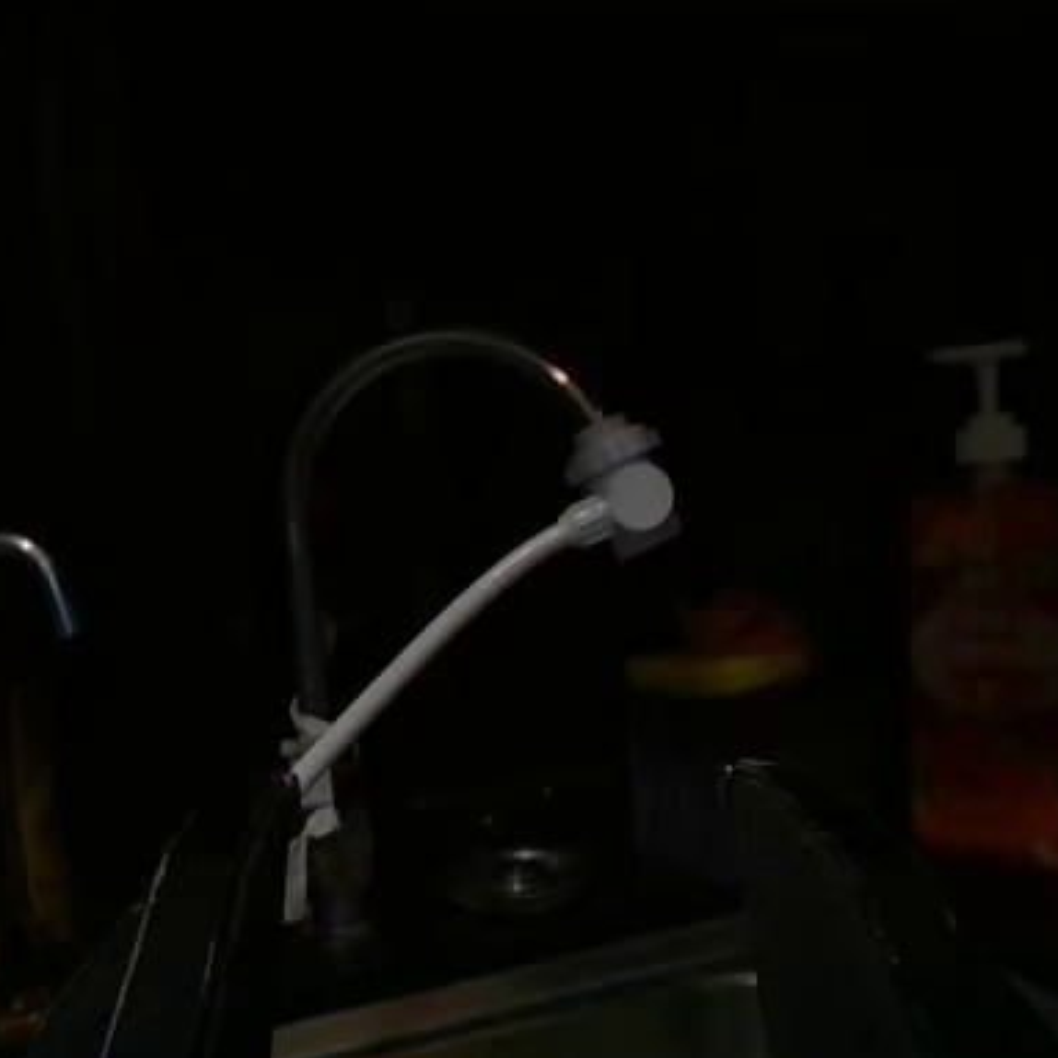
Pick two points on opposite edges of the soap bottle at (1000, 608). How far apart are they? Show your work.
True size ≈ 28.3 cm
Opposite edges: (996, 344), (1005, 871)
Apparent size = sqrt((1005 - 996)^2 + (871 - 344)^2) = 527 px
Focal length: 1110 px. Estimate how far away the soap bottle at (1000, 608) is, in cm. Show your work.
Distance = focal length * true size / apparent size = 1110 * 28.3 / 527 = 59.6 cm
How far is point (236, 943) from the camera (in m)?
0.077
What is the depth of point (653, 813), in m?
0.670
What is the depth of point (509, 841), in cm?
66.6
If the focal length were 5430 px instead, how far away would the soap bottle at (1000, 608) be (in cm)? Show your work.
Distance = focal length * true size / apparent size = 5430 * 28.3 / 527 = 291.6 cm
